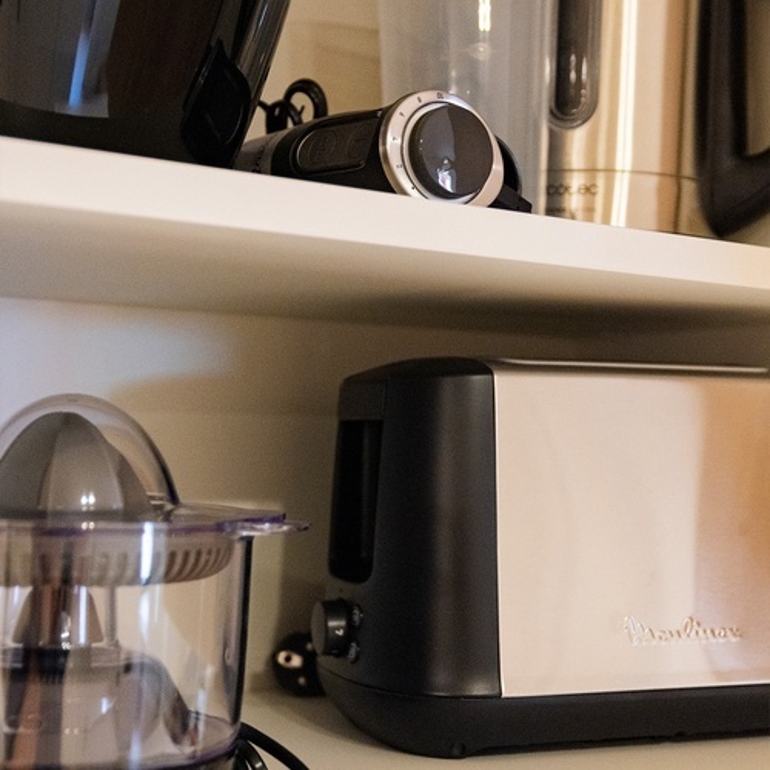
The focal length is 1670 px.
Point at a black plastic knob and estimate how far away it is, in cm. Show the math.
Position in the image: (450, 153)
Endpoints: (439, 107), (462, 196)
Span in the image = sqrt((462 - 439)^2 + (196 - 107)^2) = 92 px
True span: about 4.8 cm
Depth = focal length * true span / span in the image = 1670 * 4.8 / 92 = 87.1 cm
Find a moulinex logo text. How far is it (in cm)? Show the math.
Position in the image: (679, 633)
Endpoints: (624, 630), (741, 633)
Span in the image = sqrt((741 - 624)^2 + (633 - 630)^2) = 117 px
True span: about 6.6 cm
Depth = focal length * true span / span in the image = 1670 * 6.6 / 117 = 94.2 cm
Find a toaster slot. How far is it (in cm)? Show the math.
Position in the image: (354, 499)
Endpoints: (348, 581), (361, 421)
Span in the image = sqrt((361 - 348)^2 + (581 - 421)^2) = 161 px
True span: about 9.8 cm
Depth = focal length * true span / span in the image = 1670 * 9.8 / 161 = 101.7 cm
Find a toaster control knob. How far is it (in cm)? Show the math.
Position in the image: (334, 627)
Endpoints: (333, 655), (336, 599)
Span in the image = sqrt((336 - 333)^2 + (655 - 599)^2) = 56 px
True span: about 3.2 cm
Depth = focal length * true span / span in the image = 1670 * 3.2 / 56 = 95.4 cm
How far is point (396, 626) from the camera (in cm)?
92.7
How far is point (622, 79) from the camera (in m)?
0.994
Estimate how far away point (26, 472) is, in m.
0.843
